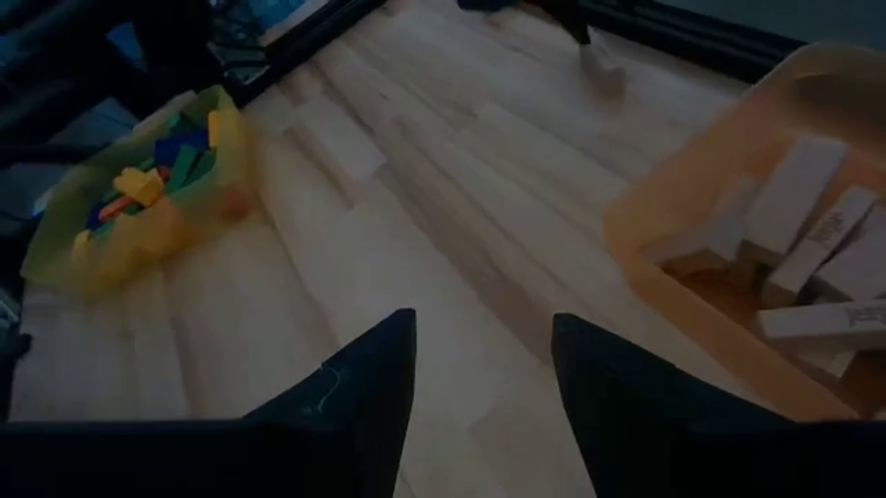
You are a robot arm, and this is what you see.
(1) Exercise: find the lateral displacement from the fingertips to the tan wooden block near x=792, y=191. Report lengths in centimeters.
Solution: 17.6 cm right
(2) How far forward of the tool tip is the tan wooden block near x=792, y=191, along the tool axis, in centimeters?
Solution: approximately 14.2 cm
